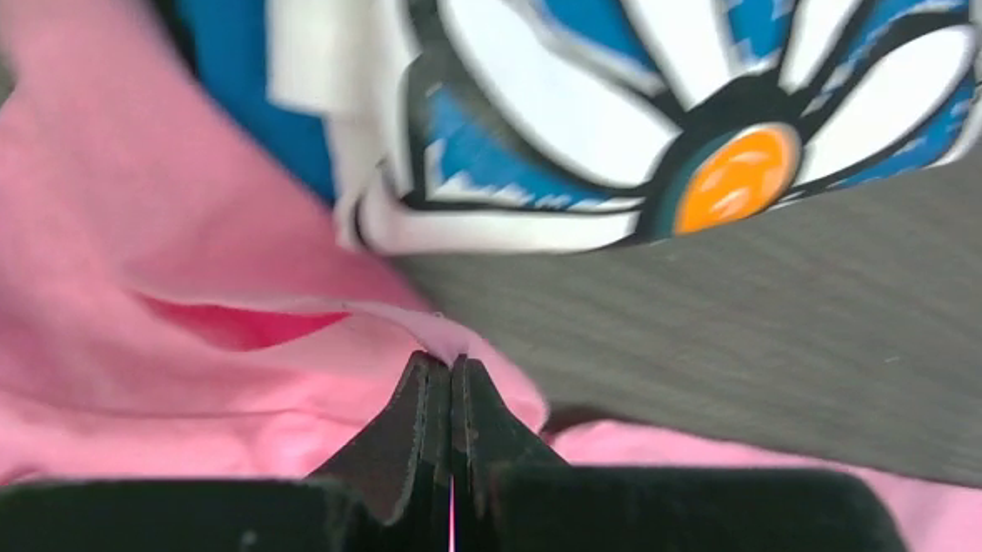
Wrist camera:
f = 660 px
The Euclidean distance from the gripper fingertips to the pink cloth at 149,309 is 105 millimetres.
